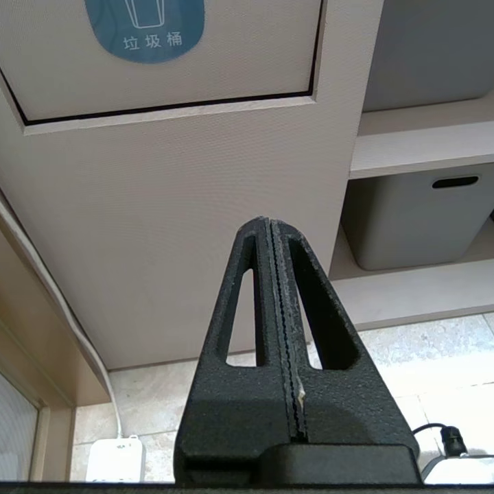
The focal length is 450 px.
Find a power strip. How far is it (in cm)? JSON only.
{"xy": [115, 465], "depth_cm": 76.4}
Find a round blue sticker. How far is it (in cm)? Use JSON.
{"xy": [149, 29], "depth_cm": 40.9}
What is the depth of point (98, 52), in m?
0.422
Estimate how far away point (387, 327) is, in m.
0.912
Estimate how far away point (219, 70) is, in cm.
45.1
